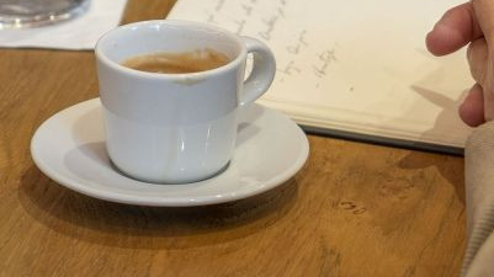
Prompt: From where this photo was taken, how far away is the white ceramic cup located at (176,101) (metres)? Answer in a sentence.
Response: The camera is separated from the white ceramic cup located at (176,101) by 0.874 metres.

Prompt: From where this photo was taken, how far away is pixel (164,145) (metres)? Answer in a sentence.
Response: The camera is separated from pixel (164,145) by 0.879 metres.

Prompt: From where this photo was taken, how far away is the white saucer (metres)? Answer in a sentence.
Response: The camera is separated from the white saucer by 0.879 metres.

